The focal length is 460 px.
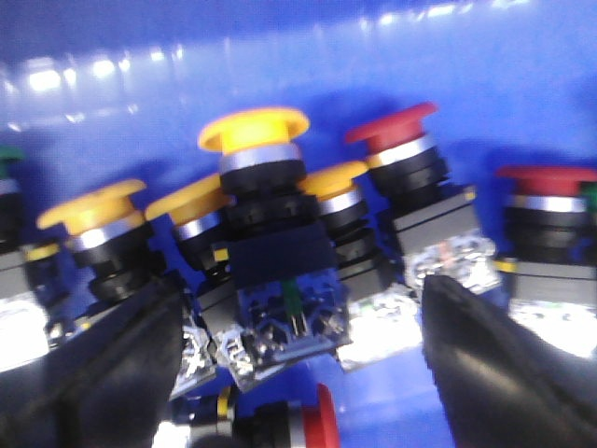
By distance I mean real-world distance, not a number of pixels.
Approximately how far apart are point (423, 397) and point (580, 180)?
4.33 inches

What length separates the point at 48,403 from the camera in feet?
0.201

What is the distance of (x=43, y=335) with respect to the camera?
0.507 feet

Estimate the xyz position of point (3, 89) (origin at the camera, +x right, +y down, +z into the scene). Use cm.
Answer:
(-11.4, -4.5, 17.9)

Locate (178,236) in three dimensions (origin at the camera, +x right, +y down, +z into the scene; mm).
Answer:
(-43, 11, 163)

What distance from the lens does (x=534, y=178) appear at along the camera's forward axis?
0.180 metres

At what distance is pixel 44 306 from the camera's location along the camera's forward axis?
0.156 meters

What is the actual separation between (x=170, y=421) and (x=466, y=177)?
15.3 cm

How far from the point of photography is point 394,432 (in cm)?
20.1

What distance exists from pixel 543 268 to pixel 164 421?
15.1cm

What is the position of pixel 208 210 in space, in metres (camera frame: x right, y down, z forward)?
(-0.032, 0.002, 0.163)

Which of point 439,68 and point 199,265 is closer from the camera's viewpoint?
point 199,265

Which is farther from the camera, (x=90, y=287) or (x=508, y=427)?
(x=90, y=287)

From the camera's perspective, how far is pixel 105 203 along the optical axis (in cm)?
15.2

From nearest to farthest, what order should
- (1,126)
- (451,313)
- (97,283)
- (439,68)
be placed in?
(451,313) → (97,283) → (1,126) → (439,68)

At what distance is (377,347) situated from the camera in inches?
6.80

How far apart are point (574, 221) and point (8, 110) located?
221 mm

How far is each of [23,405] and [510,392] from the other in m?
0.071

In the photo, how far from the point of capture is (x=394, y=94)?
0.199 meters

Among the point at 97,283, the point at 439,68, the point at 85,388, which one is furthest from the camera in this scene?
the point at 439,68

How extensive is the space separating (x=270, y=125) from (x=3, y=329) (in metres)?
0.109

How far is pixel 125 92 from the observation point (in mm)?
185
